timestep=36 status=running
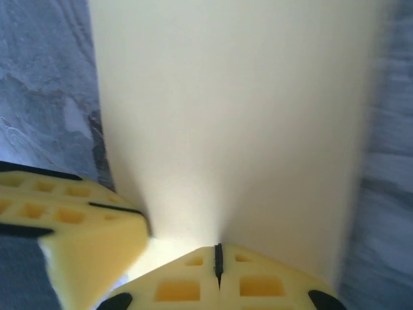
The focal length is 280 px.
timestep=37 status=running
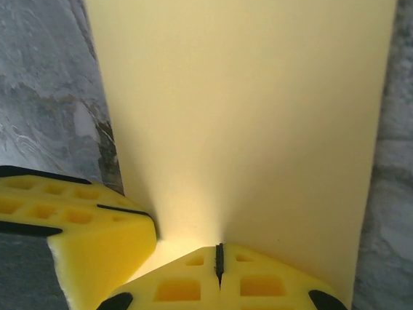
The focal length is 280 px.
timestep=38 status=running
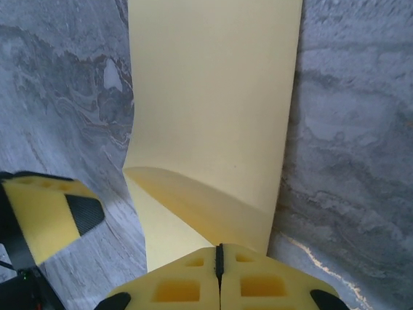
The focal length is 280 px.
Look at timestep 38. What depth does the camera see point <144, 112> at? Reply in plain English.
Roughly 15.1 centimeters from the viewpoint.
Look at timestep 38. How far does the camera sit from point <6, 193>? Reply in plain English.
Estimated at 17.2 centimeters.
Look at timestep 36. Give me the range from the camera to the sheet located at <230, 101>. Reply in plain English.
About 7.4 centimeters.
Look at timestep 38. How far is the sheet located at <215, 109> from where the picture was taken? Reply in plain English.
Estimated at 11.4 centimeters.
